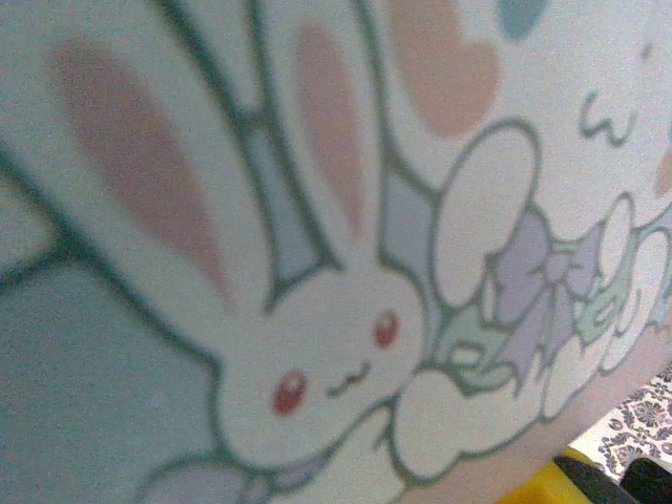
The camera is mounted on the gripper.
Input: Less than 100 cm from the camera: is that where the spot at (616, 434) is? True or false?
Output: true
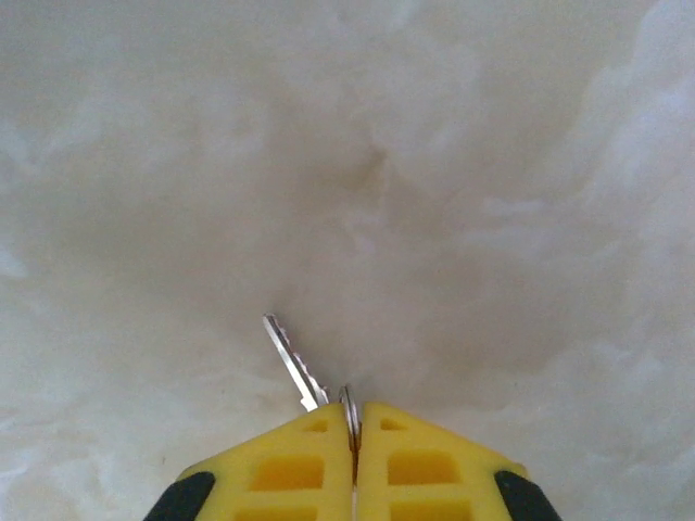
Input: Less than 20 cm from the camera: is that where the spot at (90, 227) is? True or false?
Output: true
